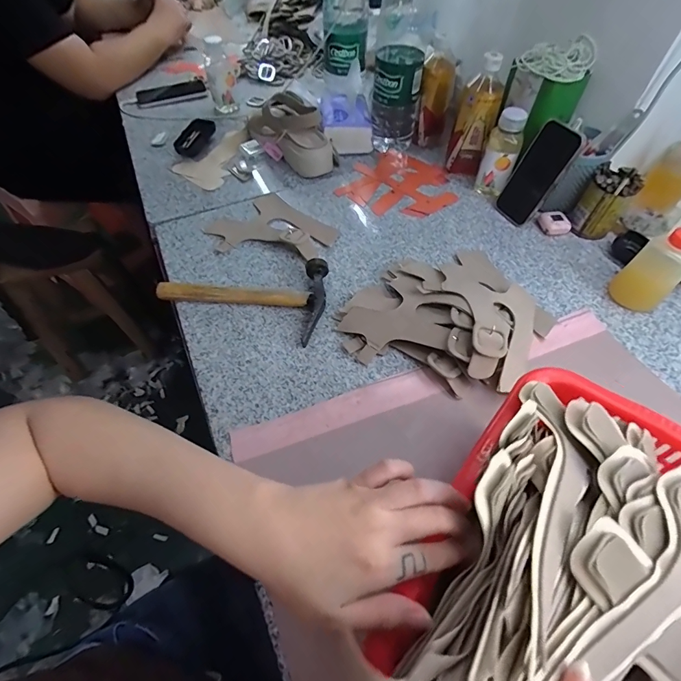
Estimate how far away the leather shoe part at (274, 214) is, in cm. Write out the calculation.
Edge pixels: (207, 224), (337, 237)
Real size across the view ≈ 21.5 cm
Size in pixels = √((337 - 207)² + (237 - 224)²) = 131 px
Focal length ≈ 380 px
Depth = focal length · real size / size in pixels = 380 · 21.5 / 131 = 62.4 cm
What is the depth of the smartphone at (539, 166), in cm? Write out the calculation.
Edge pixels: (569, 127), (507, 219)
Real size across the view ≈ 17.9 cm
Size in pixels = √((569 - 507)² + (219 - 127)²) = 111 px
Depth = focal length · real size / size in pixels = 380 · 17.9 / 111 = 61.3 cm
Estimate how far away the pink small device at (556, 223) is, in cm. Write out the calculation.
Edge pixels: (537, 223), (571, 223)
Real size across the view ≈ 5.6 cm
Size in pixels = 571 - 537 = 34 px
Depth = focal length · real size / size in pixels = 380 · 5.6 / 34 = 62.6 cm
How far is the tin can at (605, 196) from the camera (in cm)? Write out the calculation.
Edge pixels: (626, 166), (583, 238)
Real size across the view ≈ 13.1 cm
Size in pixels = √((626 - 583)² + (238 - 166)²) = 84 px
Depth = focal length · real size / size in pixels = 380 · 13.1 / 84 = 59.3 cm
